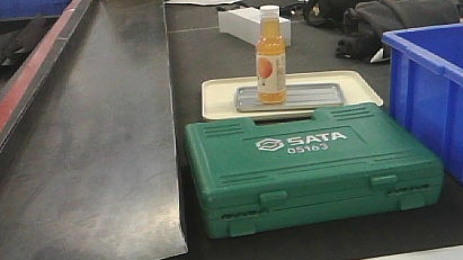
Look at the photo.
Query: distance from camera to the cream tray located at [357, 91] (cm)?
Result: Its depth is about 122.4 centimetres.
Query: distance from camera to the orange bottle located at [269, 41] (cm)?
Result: Its depth is about 113.5 centimetres.
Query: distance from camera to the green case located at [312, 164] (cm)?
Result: Its depth is about 77.2 centimetres.
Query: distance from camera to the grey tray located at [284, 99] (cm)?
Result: Its depth is about 118.6 centimetres.
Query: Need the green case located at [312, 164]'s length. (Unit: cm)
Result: Probably 33.0 centimetres.
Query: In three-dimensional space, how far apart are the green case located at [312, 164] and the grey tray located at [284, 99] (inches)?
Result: Just about 17.4 inches.
